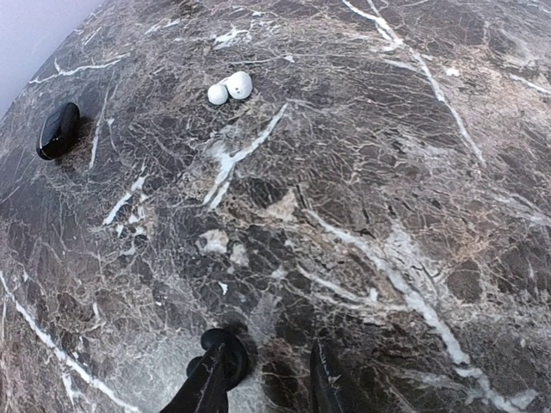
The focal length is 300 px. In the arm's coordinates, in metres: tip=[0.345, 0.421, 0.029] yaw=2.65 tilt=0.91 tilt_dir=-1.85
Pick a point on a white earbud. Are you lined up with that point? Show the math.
White earbud: pixel (238, 83)
Going straight down, the gripper lands at: (279, 354)
Gap right in the image ≈ -0.016 m
Gap up in the image ≈ 0.136 m
Image right, in the arm's axes = (cos(yaw), sin(yaw)) = (cos(2.65), sin(2.65)) = (-0.882, 0.472)
Image up, in the arm's axes = (-sin(yaw), cos(yaw)) = (-0.472, -0.882)
Move = gap right · image right + gap up · image up = -0.016 · (-0.882, 0.472) + 0.136 · (-0.472, -0.882) = (-0.050, -0.128) m
Target = tip + move = (0.345, 0.421) + (-0.050, -0.128) = (0.295, 0.293) m
Length of the move = √((-0.050)² + (-0.128)²) = 0.137 m
Lined up (within 0.02 m)? 0.137 ≥ 0.02, so no
